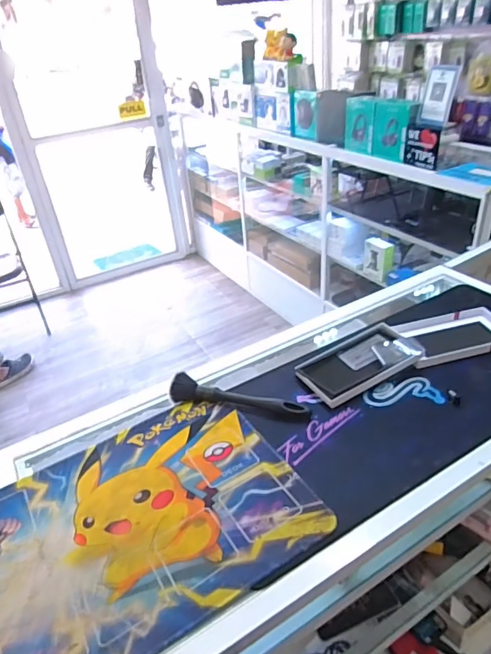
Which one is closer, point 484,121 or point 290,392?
point 290,392

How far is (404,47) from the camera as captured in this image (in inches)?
97.84

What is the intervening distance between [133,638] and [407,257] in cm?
183.4

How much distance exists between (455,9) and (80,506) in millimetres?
2577

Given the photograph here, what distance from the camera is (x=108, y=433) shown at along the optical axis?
732mm

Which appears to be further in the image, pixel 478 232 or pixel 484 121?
pixel 484 121

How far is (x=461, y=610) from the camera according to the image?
104.8 centimetres

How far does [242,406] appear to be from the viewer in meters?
0.71

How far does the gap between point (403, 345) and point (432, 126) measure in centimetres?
106.7

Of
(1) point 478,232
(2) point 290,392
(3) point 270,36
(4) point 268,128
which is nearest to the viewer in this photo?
(2) point 290,392

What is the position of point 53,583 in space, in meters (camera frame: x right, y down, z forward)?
(-0.204, 0.273, 0.506)

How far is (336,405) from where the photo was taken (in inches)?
27.12

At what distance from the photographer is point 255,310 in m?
2.83

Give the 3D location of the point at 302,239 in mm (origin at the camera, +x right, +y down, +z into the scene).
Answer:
(275, -425, 2307)

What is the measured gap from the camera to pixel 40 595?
1.631ft

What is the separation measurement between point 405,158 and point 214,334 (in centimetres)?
141.8

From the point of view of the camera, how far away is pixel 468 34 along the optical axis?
2.19 meters

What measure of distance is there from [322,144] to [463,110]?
3.184 ft

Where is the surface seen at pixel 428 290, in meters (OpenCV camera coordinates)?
(0.381, -0.077, 0.989)

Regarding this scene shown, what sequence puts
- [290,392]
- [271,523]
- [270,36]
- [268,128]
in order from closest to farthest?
[271,523]
[290,392]
[270,36]
[268,128]

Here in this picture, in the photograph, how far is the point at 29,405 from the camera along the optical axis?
2.31 metres

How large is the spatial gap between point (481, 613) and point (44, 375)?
2171mm

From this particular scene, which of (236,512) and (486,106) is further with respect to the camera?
(486,106)
